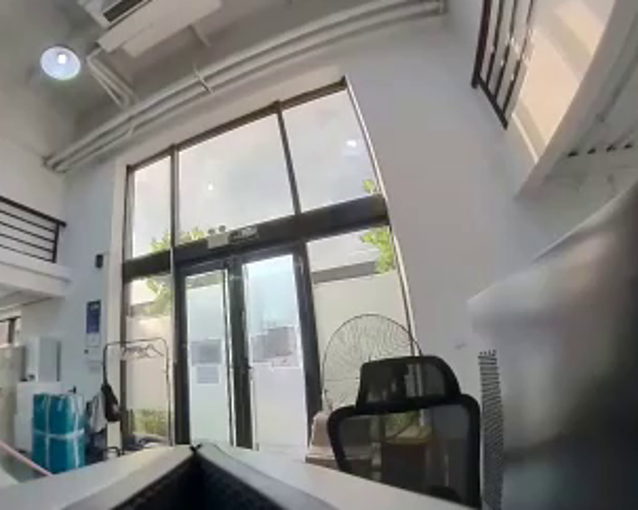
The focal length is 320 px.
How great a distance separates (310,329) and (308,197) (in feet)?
4.790

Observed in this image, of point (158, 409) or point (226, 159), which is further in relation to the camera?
point (226, 159)

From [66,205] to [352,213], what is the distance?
4524 millimetres

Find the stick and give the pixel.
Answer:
(5,447)

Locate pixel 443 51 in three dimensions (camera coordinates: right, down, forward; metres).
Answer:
(1.524, -2.252, 3.498)

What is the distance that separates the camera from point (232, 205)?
3862 millimetres

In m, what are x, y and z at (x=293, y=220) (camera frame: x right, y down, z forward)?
(-0.267, -0.382, 3.564)

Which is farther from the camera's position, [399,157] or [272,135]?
[272,135]

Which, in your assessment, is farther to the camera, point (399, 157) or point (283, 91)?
point (283, 91)

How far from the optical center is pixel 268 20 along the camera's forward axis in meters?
4.047

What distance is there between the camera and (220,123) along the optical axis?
421.7cm

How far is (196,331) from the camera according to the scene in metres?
3.477

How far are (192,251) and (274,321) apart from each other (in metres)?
1.374

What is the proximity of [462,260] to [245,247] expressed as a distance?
2194 millimetres

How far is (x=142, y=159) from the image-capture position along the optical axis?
171.16 inches

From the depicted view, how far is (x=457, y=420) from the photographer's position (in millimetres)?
999

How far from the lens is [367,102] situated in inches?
139.88

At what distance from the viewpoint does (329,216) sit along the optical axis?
3.495 m
